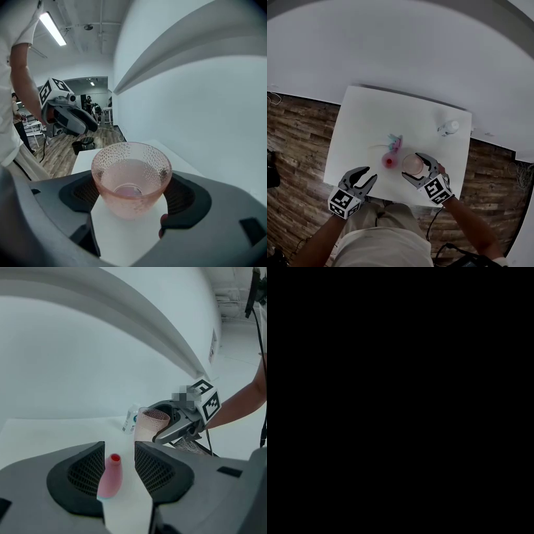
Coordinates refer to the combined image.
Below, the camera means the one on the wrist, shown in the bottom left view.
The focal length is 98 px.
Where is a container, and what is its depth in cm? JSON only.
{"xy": [110, 477], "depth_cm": 18.6}
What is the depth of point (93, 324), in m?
0.45
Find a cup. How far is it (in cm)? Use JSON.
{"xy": [152, 423], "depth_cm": 19.8}
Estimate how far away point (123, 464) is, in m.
0.34
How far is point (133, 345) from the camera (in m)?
0.62
